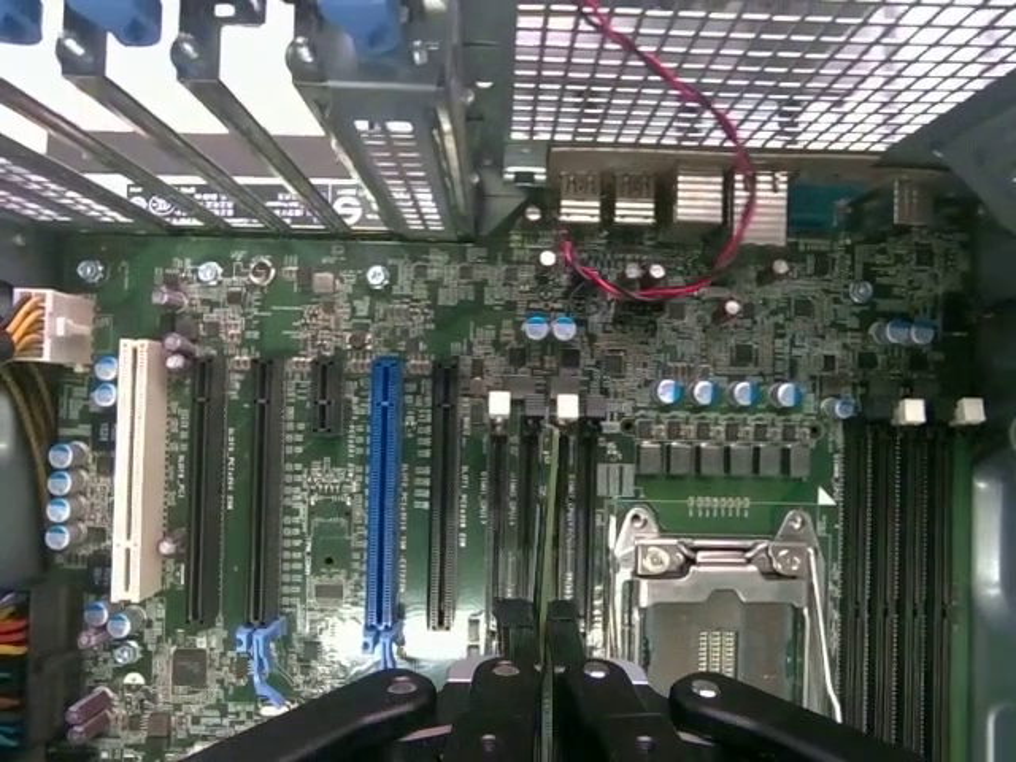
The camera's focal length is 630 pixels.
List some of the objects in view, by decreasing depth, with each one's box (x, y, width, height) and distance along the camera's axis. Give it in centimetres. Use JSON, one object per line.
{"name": "green computer motherboard", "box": [67, 214, 901, 546], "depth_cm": 21.7}
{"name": "white power connector", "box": [14, 287, 81, 83], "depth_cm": 19.9}

